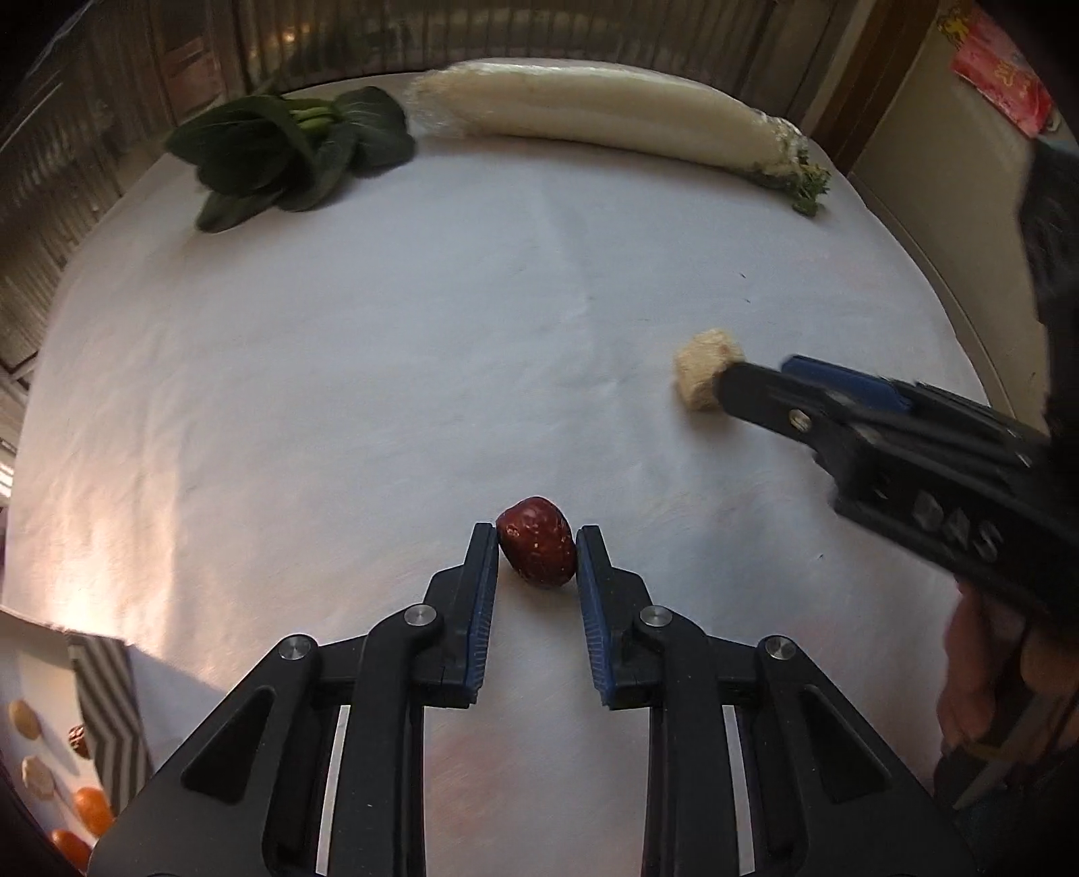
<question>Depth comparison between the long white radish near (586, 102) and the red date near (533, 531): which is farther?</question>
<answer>long white radish</answer>
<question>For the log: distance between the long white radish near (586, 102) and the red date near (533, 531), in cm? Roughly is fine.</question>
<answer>27</answer>
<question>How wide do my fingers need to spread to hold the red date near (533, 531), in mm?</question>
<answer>20</answer>
